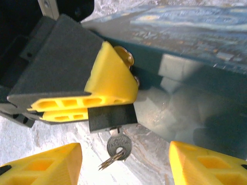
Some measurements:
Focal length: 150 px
Q1. How far forward, along the gripper's axis, is the clamped padlock at pixel [112, 117] from the tips of the jaws? Answer in a sentence.
A1. To be level with the clamped padlock at pixel [112, 117], the gripper must still advance 0.8 cm.

Q2. Sideways, where's the clamped padlock at pixel [112, 117] compared to the fingertips? Answer in a sentence.
A2. Seen from the wrist camera, the clamped padlock at pixel [112, 117] is offset from the fingertips by 0.8 cm to the left.

Q3. From the end effector's own viewpoint, up or down to point at the clamped padlock at pixel [112, 117]? Answer in a sentence.
A3. Pointing the TCP at the clamped padlock at pixel [112, 117] means moving it in the image up.

